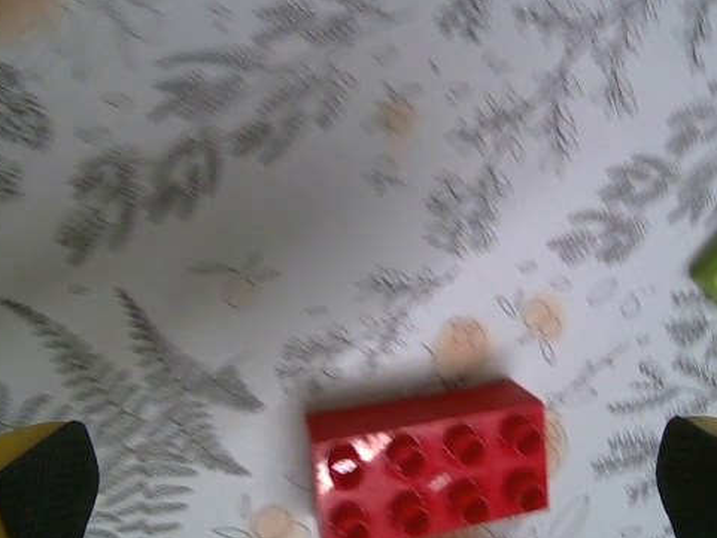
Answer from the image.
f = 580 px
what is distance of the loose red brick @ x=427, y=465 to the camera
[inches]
5.9 in or so.
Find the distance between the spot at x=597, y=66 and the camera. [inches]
It's about 6.6 in away.
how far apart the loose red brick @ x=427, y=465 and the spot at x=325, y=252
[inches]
Around 2.4 in, point to point.
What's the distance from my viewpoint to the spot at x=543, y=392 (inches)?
7.1 in.
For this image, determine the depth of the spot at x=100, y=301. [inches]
Its depth is about 5.9 in.
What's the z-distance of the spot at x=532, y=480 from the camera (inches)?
6.2 in, roughly.
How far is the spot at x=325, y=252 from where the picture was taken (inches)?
Somewhere near 6.3 in.
